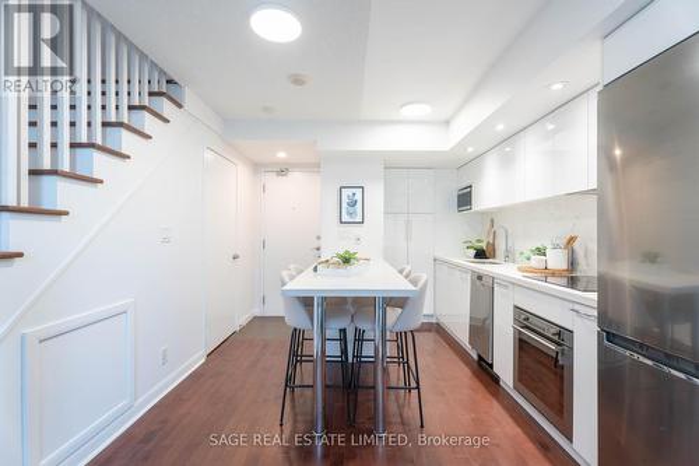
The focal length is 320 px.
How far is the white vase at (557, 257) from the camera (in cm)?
247.7
